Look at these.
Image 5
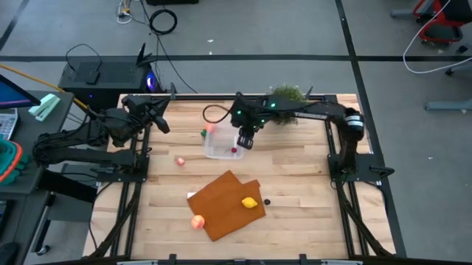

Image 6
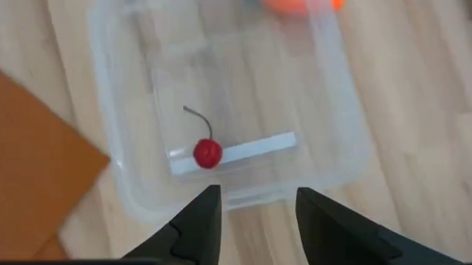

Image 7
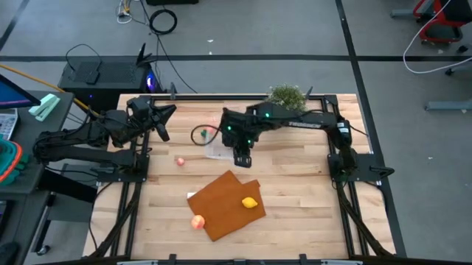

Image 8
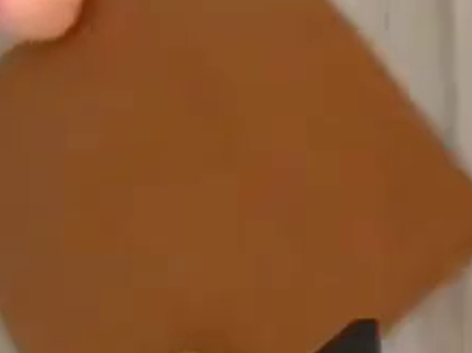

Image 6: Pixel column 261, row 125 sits 27.6 cm from the camera.
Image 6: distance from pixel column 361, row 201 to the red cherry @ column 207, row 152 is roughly 14.4 cm
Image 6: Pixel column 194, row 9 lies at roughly 28.9 cm from the camera.
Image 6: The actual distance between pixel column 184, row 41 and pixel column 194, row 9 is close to 3.3 cm.
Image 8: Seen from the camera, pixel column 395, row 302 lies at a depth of 30.2 cm.
